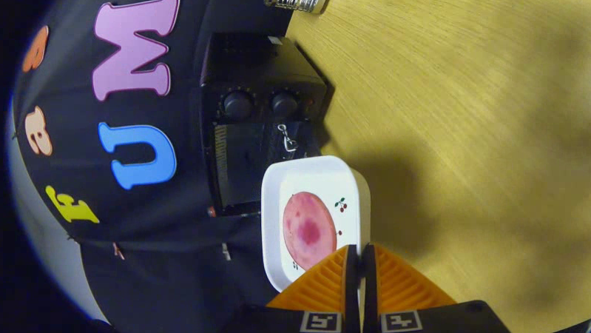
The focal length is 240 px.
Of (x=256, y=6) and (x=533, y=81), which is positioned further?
(x=256, y=6)

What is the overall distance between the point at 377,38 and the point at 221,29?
21.08 inches

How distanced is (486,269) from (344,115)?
0.880 ft

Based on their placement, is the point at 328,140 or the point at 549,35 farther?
the point at 328,140

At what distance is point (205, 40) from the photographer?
0.567 meters

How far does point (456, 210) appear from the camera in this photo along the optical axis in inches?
6.71

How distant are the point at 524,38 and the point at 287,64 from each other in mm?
316

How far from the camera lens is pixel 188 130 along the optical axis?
0.770 metres

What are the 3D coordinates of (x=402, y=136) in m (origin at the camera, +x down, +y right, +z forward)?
(-0.035, 0.107, 0.223)

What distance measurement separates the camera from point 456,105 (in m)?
0.163

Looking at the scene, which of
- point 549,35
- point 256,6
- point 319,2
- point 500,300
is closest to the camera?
point 549,35

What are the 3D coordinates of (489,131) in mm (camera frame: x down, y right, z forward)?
(-29, 148, 138)

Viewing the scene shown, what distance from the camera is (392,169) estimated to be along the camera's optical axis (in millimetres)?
238

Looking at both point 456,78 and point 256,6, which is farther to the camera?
point 256,6

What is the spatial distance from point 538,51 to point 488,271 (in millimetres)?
219

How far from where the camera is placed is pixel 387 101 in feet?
0.772

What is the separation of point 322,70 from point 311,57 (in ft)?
0.199

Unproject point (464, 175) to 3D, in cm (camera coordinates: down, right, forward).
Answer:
(1.2, 13.9, 16.3)

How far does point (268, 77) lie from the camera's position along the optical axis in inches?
11.71

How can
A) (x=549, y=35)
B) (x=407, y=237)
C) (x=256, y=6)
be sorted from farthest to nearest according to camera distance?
(x=256, y=6), (x=407, y=237), (x=549, y=35)

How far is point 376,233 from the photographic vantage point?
10.44 inches

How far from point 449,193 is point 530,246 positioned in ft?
0.318

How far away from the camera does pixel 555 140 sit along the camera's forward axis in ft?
0.285
